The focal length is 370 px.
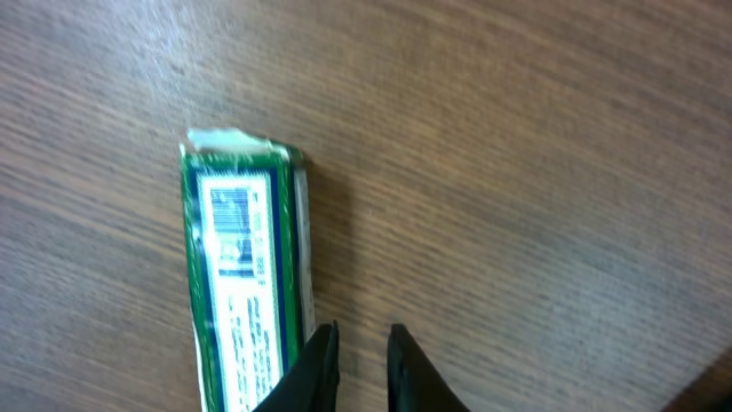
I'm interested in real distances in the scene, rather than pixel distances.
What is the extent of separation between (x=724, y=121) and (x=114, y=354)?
0.724 feet

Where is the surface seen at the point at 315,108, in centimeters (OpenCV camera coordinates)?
(-1.5, -3.1, 12.0)

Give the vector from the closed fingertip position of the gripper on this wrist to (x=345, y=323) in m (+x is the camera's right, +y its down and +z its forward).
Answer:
(-0.005, 0.006, 0.033)

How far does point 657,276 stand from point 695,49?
0.07 m

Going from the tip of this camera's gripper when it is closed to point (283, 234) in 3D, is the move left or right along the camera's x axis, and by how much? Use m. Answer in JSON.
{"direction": "left", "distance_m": 0.019}

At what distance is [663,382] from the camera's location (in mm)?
131

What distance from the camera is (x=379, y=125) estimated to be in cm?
12.0

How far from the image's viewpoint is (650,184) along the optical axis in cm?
12.2

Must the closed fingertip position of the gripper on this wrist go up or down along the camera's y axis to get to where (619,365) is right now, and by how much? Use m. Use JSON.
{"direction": "down", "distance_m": 0.022}

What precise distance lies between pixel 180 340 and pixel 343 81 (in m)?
0.10

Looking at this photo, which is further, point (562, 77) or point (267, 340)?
point (562, 77)

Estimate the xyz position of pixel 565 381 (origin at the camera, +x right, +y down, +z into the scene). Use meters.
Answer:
(0.072, 0.063, 0.131)

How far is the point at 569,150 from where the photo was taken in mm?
121

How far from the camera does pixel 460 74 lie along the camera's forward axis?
0.388ft

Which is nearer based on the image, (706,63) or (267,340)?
(267,340)

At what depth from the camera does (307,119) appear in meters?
0.12

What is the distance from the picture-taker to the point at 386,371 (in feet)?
0.43

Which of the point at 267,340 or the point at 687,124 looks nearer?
the point at 267,340

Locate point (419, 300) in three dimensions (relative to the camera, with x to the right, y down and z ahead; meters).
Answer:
(0.019, 0.033, 0.127)

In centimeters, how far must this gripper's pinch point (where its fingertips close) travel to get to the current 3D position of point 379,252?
3.6

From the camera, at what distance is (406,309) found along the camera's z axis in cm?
12.8

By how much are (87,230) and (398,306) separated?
10.9 cm

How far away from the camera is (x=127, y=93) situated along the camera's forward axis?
0.12 metres

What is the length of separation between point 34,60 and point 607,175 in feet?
0.62

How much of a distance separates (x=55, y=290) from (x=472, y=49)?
162mm
